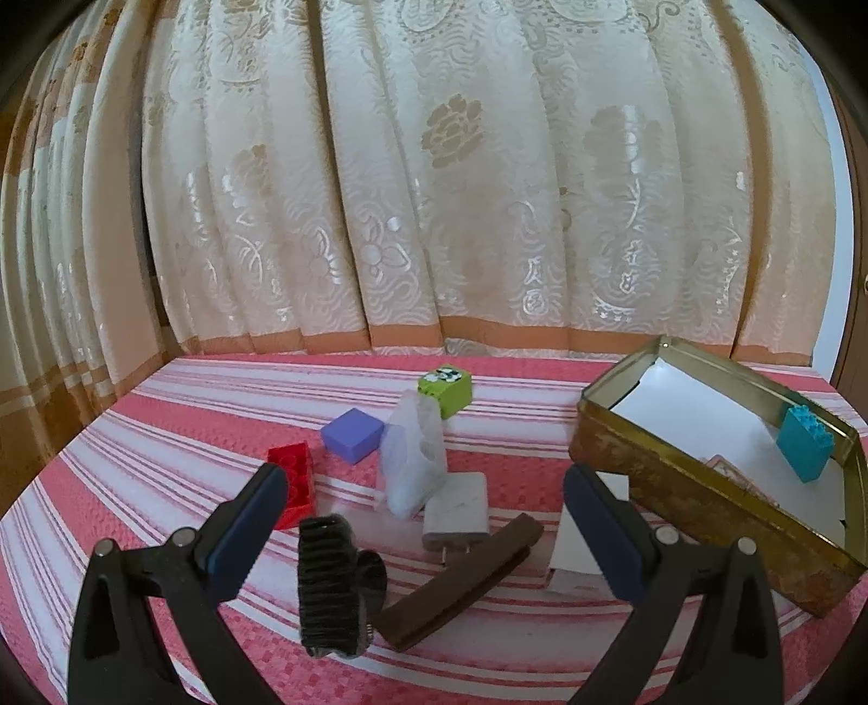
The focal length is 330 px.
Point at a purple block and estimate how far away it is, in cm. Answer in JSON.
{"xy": [353, 434], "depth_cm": 25.1}
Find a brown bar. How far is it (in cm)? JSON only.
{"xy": [461, 581], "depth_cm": 13.2}
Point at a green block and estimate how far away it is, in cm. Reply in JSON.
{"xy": [445, 388], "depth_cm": 28.2}
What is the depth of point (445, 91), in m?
0.269
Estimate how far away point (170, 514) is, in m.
0.188
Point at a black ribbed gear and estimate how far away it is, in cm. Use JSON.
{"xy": [331, 586], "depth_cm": 11.7}
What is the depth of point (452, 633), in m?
0.126
